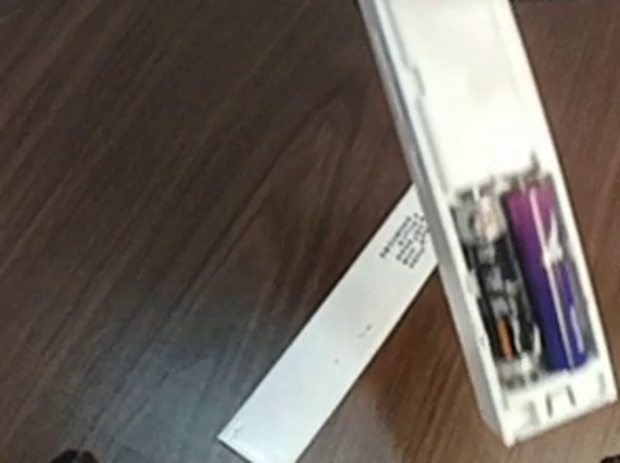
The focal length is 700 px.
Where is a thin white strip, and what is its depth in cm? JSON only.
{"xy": [274, 426], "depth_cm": 24.7}
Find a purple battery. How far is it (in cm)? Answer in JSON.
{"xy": [529, 207], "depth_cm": 14.6}
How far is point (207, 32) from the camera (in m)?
0.36
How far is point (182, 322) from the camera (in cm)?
26.9
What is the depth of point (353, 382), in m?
0.26
